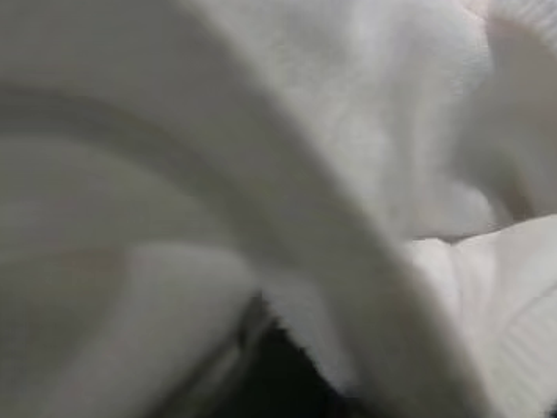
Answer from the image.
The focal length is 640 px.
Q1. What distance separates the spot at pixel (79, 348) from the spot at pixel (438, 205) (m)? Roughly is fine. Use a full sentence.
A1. distance from the spot at pixel (79, 348) to the spot at pixel (438, 205) is roughly 0.05 m

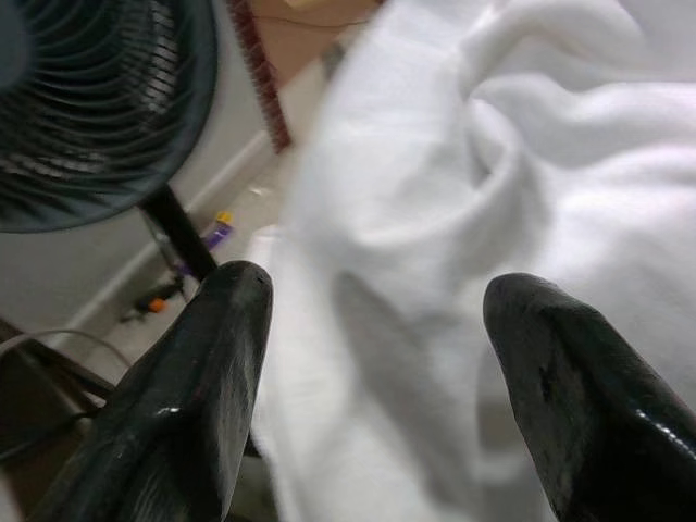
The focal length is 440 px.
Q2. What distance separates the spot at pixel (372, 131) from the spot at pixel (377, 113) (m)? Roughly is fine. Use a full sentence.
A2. distance from the spot at pixel (372, 131) to the spot at pixel (377, 113) is roughly 0.01 m

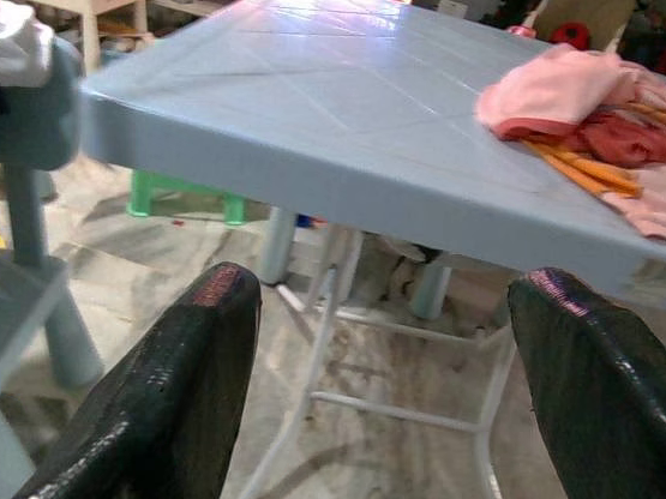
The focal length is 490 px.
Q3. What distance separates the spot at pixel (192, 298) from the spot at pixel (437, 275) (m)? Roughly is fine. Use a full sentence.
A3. distance from the spot at pixel (192, 298) to the spot at pixel (437, 275) is roughly 1.18 m

